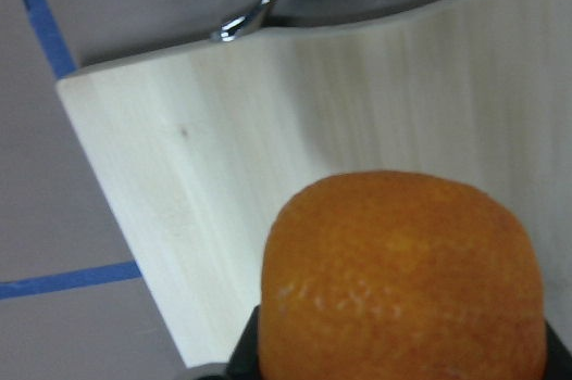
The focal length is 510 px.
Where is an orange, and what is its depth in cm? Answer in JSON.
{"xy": [402, 293], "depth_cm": 11.4}
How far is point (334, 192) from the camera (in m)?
0.14
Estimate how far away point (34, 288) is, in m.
0.28
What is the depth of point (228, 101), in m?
0.20
